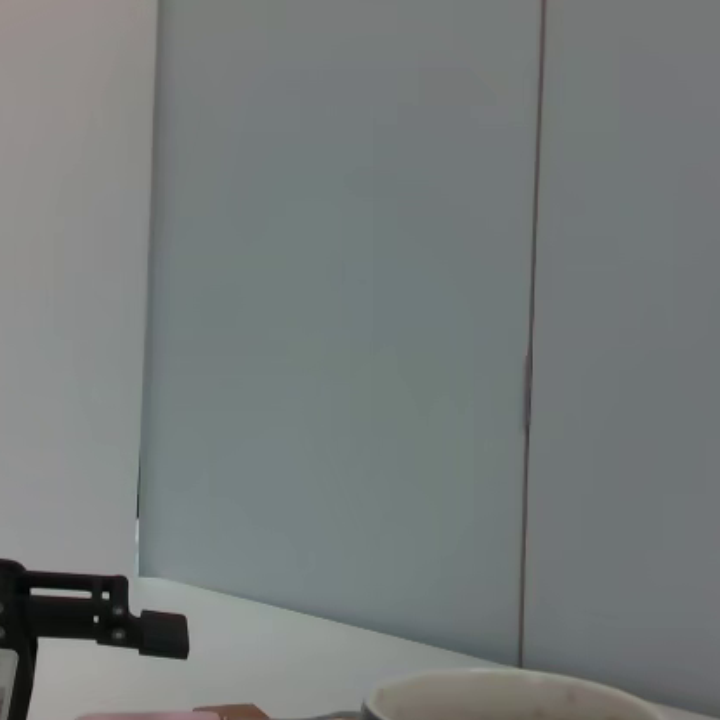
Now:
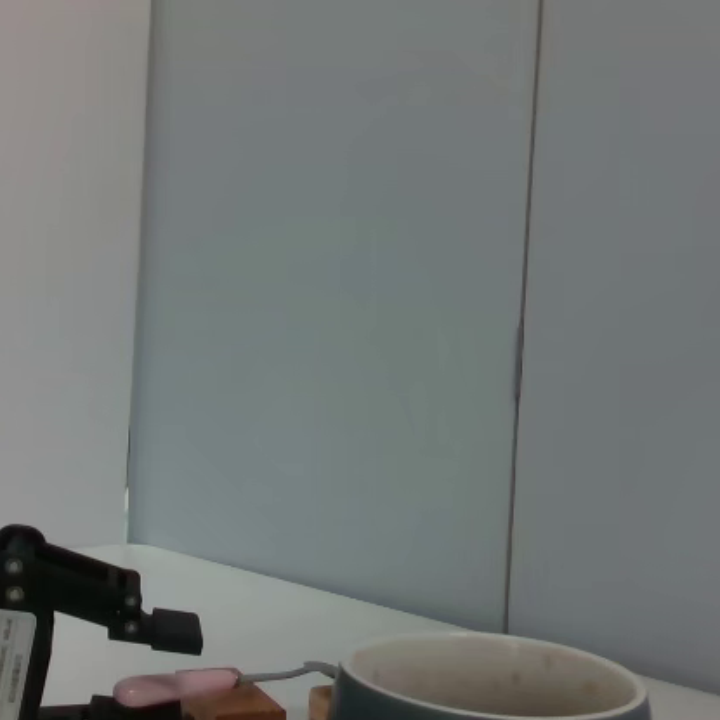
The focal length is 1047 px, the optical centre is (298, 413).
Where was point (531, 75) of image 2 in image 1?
[536, 108]
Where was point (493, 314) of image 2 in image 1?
[502, 344]
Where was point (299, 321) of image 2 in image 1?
[308, 353]
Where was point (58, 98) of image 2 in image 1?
[67, 136]
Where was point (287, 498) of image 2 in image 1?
[299, 530]
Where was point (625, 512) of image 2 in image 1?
[639, 541]
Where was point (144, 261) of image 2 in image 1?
[154, 295]
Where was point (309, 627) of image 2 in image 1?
[324, 659]
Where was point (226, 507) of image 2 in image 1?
[238, 539]
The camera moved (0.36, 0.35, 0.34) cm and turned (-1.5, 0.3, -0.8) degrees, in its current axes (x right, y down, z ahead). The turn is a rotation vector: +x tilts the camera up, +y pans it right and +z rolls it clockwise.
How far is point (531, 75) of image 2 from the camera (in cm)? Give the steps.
Same point in image 1: (536, 108)
Lens distortion: small
Corrected for the turn = (536, 108) rotated by (1.5, -0.3, 0.8) degrees = (537, 82)
Shift in y = 82 − 75 = 7 px, too small to triangulate
Depth ≈ 67.2 cm
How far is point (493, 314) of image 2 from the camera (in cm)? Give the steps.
Same point in image 1: (502, 344)
Lens distortion: small
Corrected for the turn = (502, 344) rotated by (1.5, -0.3, 0.8) degrees = (498, 319)
Shift in x = 498 − 493 = 5 px, too small to triangulate
Depth ≈ 69.0 cm
